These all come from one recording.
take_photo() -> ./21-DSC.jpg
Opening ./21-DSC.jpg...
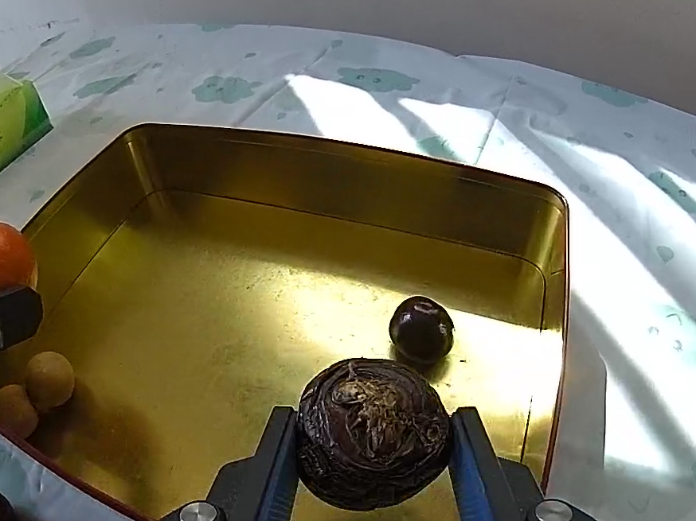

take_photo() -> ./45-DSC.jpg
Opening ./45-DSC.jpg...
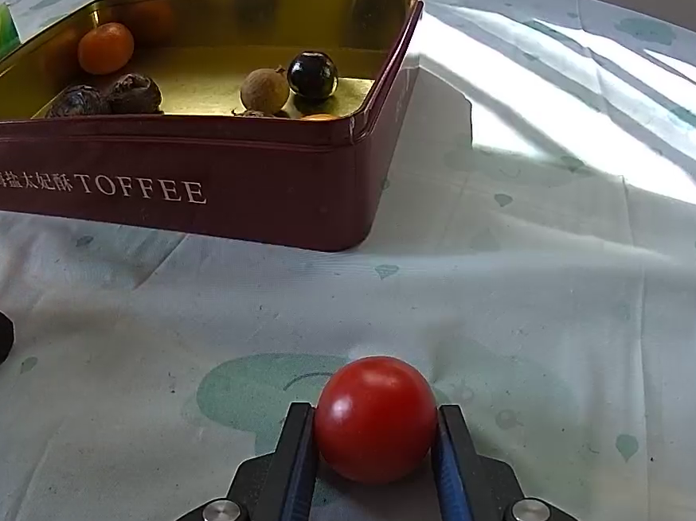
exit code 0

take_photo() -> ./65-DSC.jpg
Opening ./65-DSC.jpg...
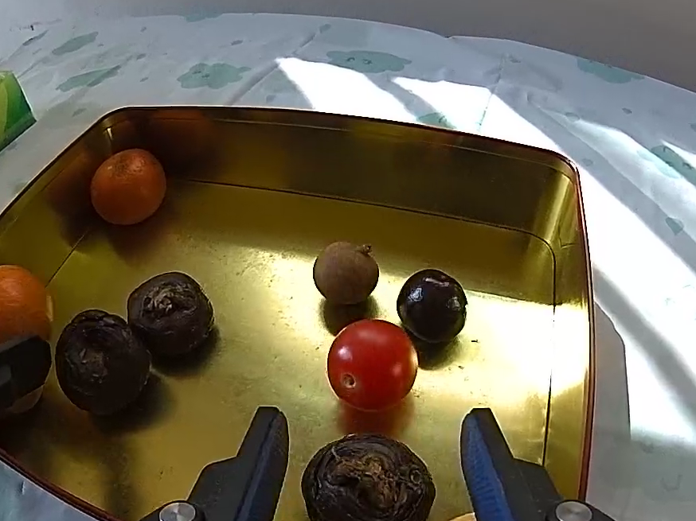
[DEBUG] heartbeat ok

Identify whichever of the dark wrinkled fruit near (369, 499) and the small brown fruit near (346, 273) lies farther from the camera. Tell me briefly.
That would be the small brown fruit.
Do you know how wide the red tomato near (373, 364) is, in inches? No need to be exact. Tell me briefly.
Around 1 in, I'd say.
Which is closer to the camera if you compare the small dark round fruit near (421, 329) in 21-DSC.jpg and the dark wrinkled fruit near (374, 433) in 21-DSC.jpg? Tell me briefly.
Pretty sure it's the dark wrinkled fruit.
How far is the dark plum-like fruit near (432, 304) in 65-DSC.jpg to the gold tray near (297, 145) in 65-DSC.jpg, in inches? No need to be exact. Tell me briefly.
I get 4 in.
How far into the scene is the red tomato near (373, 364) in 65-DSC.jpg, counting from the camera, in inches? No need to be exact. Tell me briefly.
I'd estimate 6 in.
